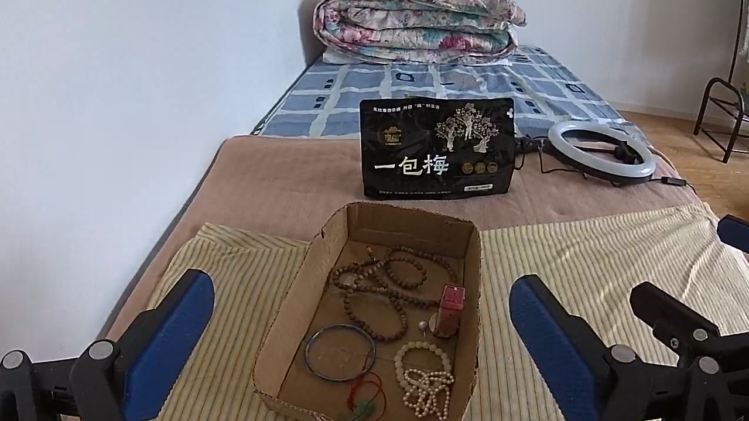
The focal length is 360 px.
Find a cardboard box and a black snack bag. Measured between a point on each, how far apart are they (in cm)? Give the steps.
Cardboard box: at (313, 304), depth ≈ 36.9 cm
Black snack bag: at (423, 148), depth ≈ 52.9 cm
Difference in the image plane ≈ 22.9 cm
Depth difference = 52.9 - 36.9 = 16.0 cm
Straight-line distance = sqrt(difference in the image plane^2 + depth difference^2) = sqrt(22.9^2 + 16.0^2) = 27.9 cm
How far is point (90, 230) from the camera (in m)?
0.35
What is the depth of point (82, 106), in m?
0.33
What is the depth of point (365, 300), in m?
0.39
